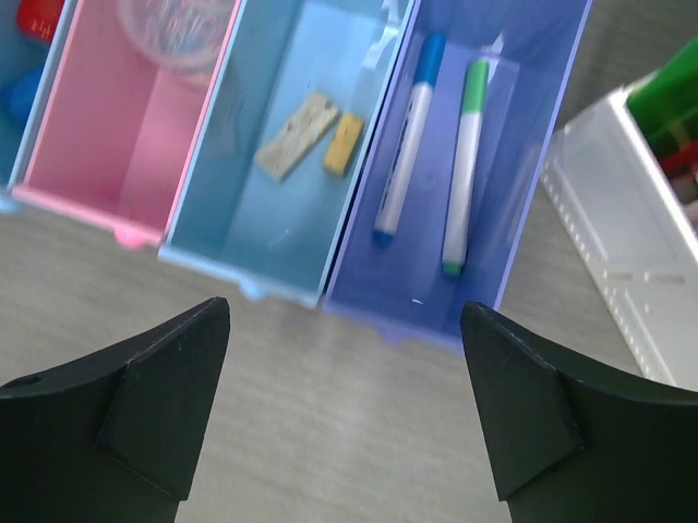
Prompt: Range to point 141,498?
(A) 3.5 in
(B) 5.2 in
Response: A

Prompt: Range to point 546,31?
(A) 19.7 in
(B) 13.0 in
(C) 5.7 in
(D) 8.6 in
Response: D

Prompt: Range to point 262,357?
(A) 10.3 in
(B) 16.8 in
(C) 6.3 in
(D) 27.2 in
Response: A

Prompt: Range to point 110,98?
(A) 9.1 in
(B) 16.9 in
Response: A

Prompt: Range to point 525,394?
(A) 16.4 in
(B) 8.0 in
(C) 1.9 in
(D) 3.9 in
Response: D

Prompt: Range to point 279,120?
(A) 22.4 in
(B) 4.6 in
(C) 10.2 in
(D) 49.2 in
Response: C

